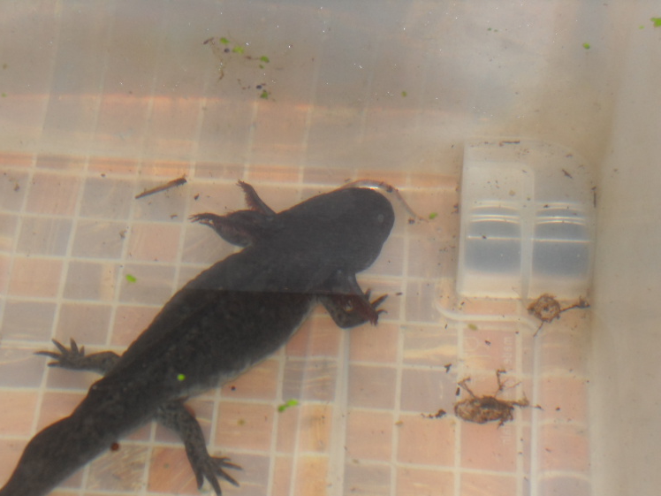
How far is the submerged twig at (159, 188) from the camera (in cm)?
82.3
